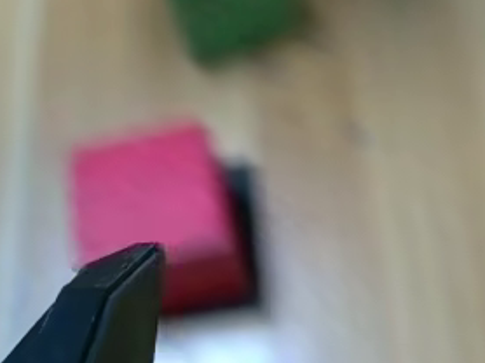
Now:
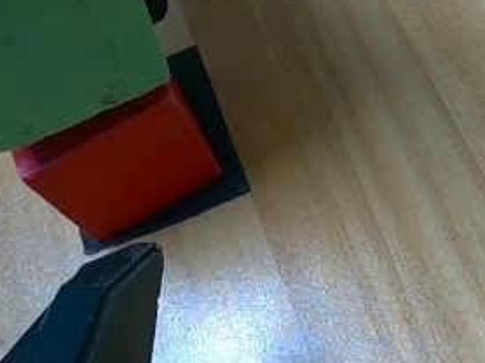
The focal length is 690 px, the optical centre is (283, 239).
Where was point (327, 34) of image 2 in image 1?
[374, 188]
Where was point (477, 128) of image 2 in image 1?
[478, 322]
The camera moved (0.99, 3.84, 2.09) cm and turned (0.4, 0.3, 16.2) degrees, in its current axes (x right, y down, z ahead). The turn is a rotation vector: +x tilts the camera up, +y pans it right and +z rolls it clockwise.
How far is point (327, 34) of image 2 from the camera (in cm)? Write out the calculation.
Same point in image 1: (374, 188)
Lens distortion: small
Corrected for the turn = (374, 188) rotated by (-0.4, -0.3, -16.2) degrees = (353, 170)
Parallax in y = 170 - 34 = 136 px
Pixels from centre = 170 - 239 = -69 px
Depth = (focal length * move down - pixels from centre * move ahead) / parallax = (690 * 3.84 - (-69) * 2.09) / 136 = (2649.6 - (-144.21)) / 136 = 2793.81 / 136 = 20.5 cm
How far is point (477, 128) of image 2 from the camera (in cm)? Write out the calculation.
Same point in image 1: (478, 322)
Lens distortion: small
Corrected for the turn = (478, 322) rotated by (-0.4, -0.3, -16.2) degrees = (490, 270)
Parallax in y = 270 - 128 = 142 px
Pixels from centre = 270 - 239 = 31 px
Depth = (focal length * move down - pixels from centre * move ahead) / parallax = (690 * 3.84 - 31 * 2.09) / 142 = (2649.6 - 64.79) / 142 = 2584.81 / 142 = 18.2 cm
